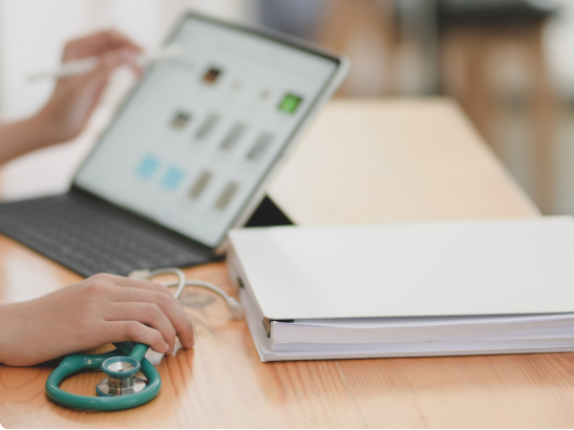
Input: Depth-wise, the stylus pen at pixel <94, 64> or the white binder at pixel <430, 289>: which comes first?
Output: The white binder.
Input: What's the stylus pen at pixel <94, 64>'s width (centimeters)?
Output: 0.8 centimeters, roughly.
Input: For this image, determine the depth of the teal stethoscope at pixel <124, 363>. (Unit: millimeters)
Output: Roughly 823 millimeters.
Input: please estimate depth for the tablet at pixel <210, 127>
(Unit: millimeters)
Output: Maybe 1114 millimeters.
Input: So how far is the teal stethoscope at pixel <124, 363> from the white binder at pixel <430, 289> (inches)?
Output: Around 8.8 inches, point to point.
